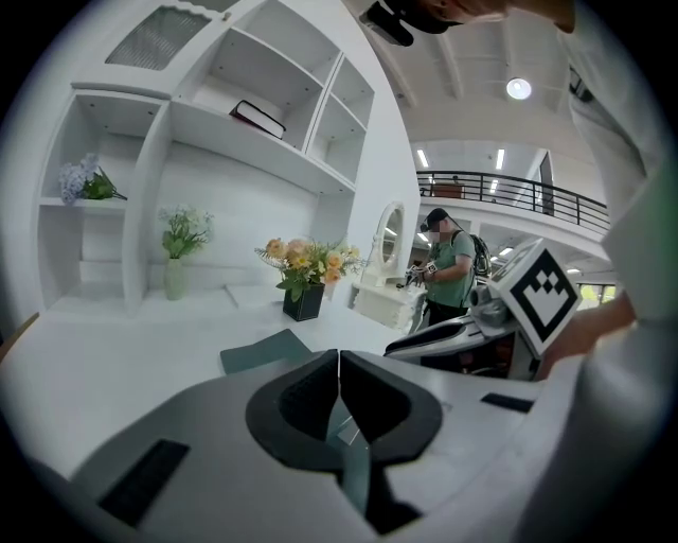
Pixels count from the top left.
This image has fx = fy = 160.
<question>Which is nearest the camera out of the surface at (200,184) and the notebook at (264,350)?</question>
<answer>The notebook at (264,350)</answer>
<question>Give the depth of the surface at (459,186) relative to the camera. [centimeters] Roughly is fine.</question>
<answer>345 centimeters</answer>
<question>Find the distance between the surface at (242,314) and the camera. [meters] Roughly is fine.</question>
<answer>0.42 meters</answer>
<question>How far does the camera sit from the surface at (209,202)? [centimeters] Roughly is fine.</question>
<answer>46 centimeters</answer>
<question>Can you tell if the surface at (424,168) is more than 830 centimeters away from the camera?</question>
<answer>Nope</answer>
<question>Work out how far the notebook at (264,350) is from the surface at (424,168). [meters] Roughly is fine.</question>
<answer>6.18 meters</answer>
